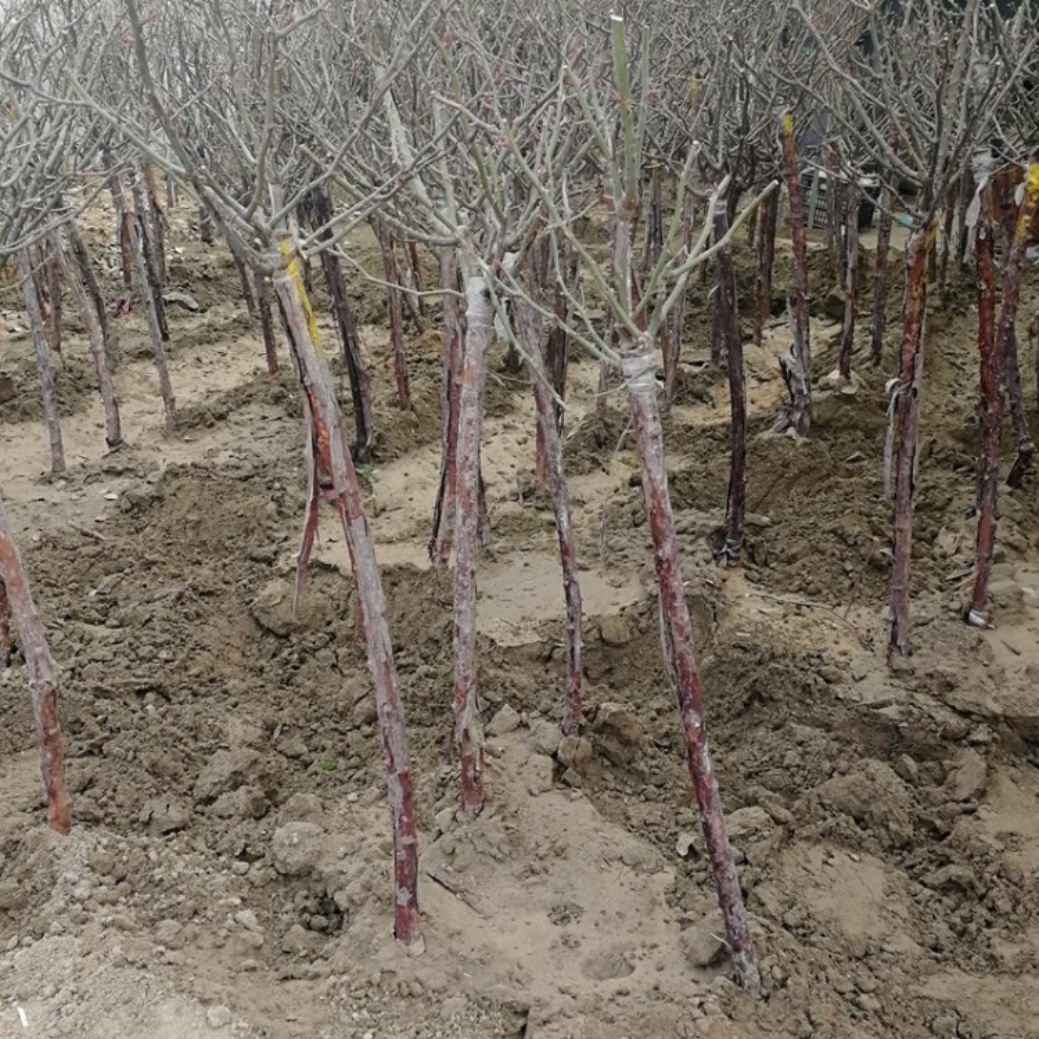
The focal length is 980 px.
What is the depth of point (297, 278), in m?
2.904
